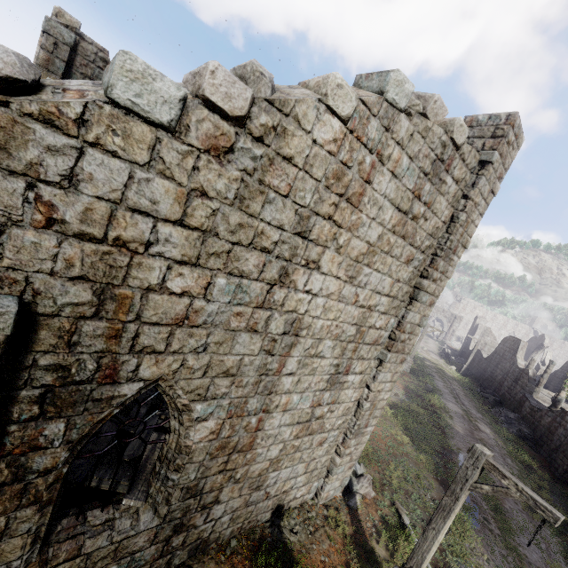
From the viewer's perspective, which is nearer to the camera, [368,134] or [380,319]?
[368,134]

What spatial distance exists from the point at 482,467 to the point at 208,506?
5906 mm

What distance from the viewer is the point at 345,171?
16.4 feet

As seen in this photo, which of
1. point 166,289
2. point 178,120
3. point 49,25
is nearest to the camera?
point 178,120

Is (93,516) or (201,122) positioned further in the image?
(93,516)

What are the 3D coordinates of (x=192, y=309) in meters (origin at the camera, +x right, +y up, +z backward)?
(-1.37, -0.38, -4.23)

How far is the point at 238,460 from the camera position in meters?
6.25

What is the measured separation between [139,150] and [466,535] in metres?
14.5

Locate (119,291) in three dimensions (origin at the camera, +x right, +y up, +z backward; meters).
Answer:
(-2.04, -0.09, -3.52)

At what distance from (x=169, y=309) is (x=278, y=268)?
1.89 meters

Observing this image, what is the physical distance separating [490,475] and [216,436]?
16.1 m

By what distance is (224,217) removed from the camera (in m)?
3.97

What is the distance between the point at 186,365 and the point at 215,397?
41.4 inches

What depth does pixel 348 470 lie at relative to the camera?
9430 mm

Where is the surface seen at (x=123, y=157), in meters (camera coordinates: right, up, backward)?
(-1.71, 1.35, -3.03)

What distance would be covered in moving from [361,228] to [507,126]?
517cm

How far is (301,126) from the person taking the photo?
414 cm

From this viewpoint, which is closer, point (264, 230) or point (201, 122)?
point (201, 122)

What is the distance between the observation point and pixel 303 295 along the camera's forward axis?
18.4 ft

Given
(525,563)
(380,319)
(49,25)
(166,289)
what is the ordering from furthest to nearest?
(525,563) → (49,25) → (380,319) → (166,289)

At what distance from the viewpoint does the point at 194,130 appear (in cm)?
333

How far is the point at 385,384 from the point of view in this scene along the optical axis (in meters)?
8.79

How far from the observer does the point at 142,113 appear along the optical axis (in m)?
2.95
